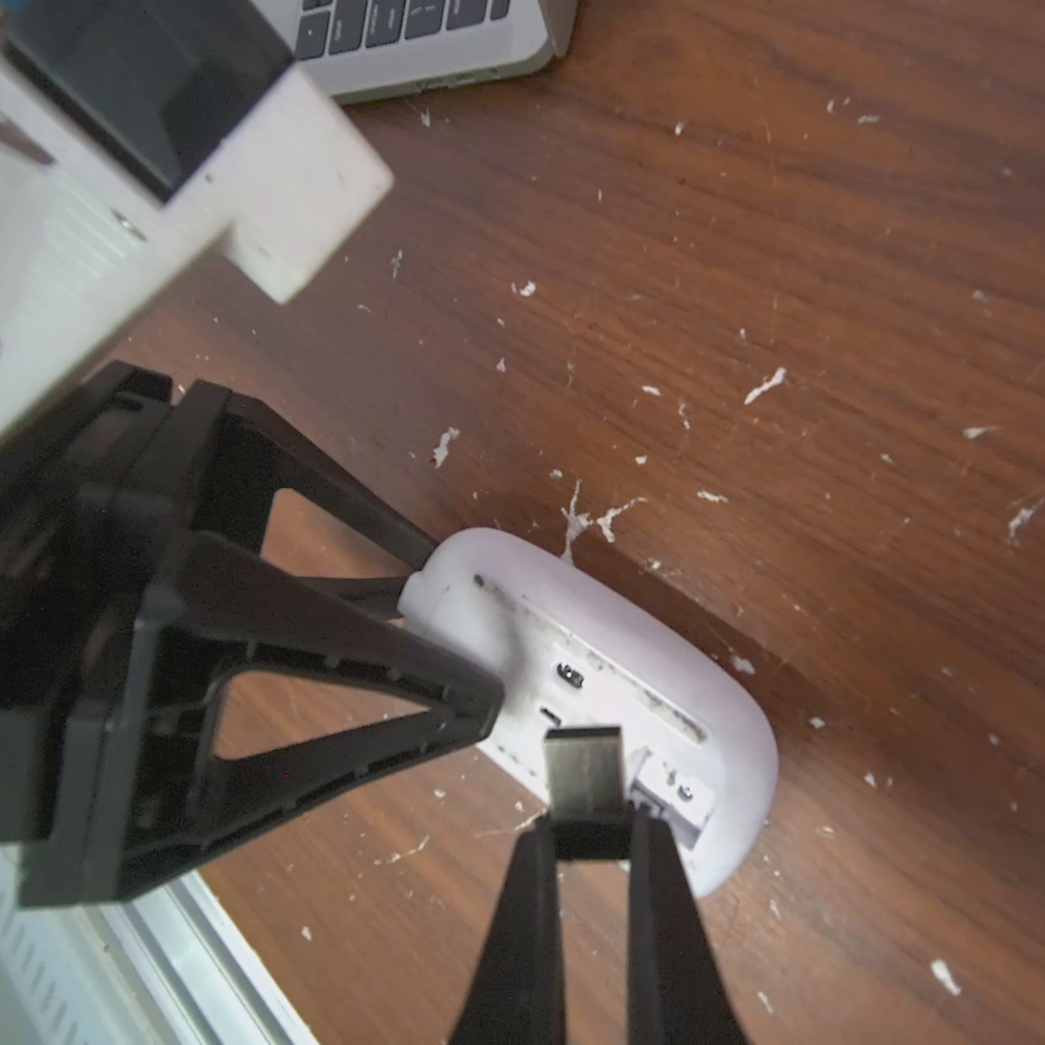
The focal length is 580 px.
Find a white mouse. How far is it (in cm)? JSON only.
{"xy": [590, 665], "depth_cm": 14.3}
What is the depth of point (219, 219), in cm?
9.6
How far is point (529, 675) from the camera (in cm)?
14.8
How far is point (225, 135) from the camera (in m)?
0.093
